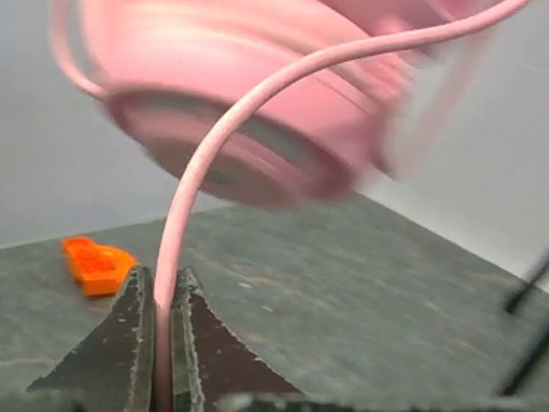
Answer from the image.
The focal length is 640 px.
How much distance separates the camera from pixel (68, 339)? Tell me briefly.
Answer:
Its depth is about 574 millimeters.
in the picture how much farther away pixel (334, 247) is than pixel (356, 370)
Tell me briefly.
Answer:
It's 222 millimeters farther away.
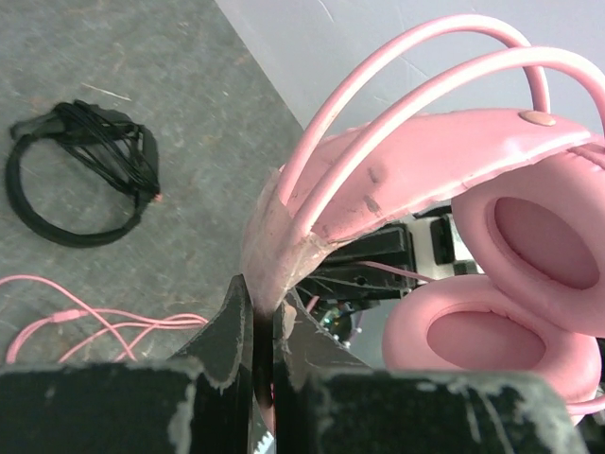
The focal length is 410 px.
How much distance separates the camera from pixel (108, 145)? Tell me briefly.
Answer:
Its depth is about 455 millimeters.
in the picture how much farther away pixel (174, 248) is than pixel (596, 241)
Tell me briefly.
Answer:
It's 375 millimeters farther away.
